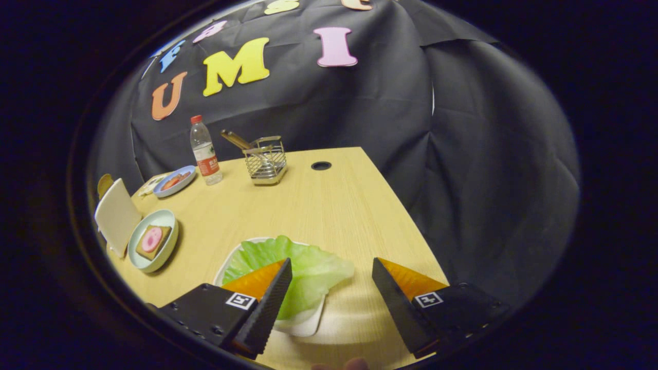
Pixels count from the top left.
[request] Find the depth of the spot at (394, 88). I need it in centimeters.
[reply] 54.7 centimeters
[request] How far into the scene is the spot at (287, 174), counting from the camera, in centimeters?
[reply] 40.5 centimeters
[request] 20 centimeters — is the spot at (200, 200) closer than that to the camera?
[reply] no
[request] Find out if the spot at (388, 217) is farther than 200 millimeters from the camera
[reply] yes
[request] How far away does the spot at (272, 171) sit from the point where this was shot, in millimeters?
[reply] 367 millimeters
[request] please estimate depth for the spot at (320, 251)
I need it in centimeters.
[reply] 18.2 centimeters
